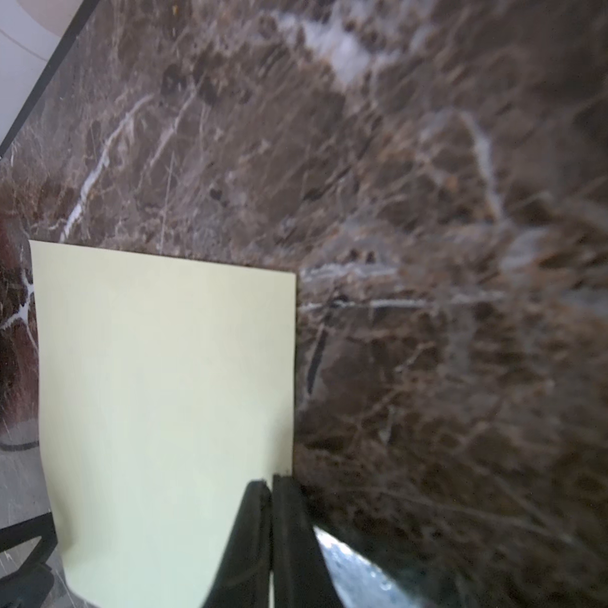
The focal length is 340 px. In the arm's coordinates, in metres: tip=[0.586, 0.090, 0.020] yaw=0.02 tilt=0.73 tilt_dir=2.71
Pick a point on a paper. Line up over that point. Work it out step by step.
Paper: at (167, 338)
Spot straight below the gripper: (281, 489)
Error right in the picture ≈ -0.051 m
Error up in the picture ≈ 0.032 m
Picture right, in the arm's axes = (cos(yaw), sin(yaw)) = (cos(0.02), sin(0.02)) = (1.000, 0.020)
Picture up, in the arm's axes = (-sin(yaw), cos(yaw)) = (-0.020, 1.000)
Move = error right × picture right + error up × picture up = -0.051 × (1.000, 0.020) + 0.032 × (-0.020, 1.000) = (-0.052, 0.031) m
Target = tip + move = (0.586, 0.090) + (-0.052, 0.031) = (0.534, 0.121) m
Length of the move = √((-0.052)² + 0.031²) = 0.061 m
Lined up to begin with (within 0.02 m)? 0.061 ≥ 0.02, so no
